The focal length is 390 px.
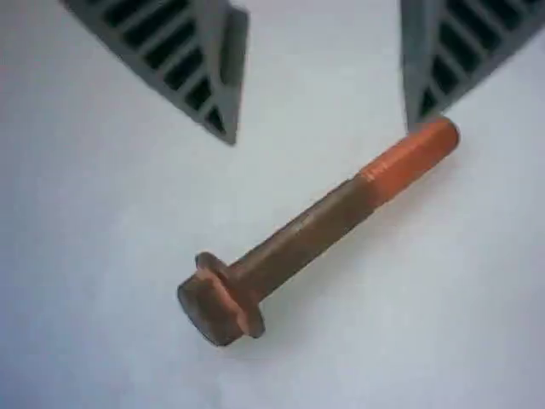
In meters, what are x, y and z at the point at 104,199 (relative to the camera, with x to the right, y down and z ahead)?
(-0.079, 0.000, 0.194)

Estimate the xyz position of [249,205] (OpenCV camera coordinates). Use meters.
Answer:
(-0.007, 0.003, 0.198)

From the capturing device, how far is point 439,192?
0.198m

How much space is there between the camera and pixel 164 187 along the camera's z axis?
192 mm

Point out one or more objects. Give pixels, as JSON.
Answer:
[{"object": "bolt", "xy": [315, 231]}]

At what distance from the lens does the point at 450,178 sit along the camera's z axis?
19.4 centimetres

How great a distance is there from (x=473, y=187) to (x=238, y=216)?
0.120 metres

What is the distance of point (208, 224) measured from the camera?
20.2cm

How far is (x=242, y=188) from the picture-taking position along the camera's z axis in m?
0.194

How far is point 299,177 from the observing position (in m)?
0.192

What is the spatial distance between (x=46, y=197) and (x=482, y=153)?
21.4 centimetres

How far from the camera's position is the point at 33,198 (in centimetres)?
19.3

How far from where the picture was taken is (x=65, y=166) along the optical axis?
0.185 m

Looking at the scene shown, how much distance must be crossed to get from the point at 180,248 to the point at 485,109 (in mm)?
164
